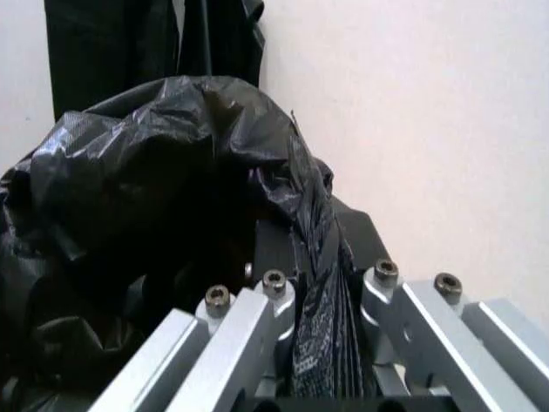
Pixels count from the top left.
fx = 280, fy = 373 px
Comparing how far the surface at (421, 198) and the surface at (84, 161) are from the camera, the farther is the surface at (421, 198).
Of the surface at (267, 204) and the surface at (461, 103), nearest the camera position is the surface at (267, 204).
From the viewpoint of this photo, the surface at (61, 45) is 0.34 m away.
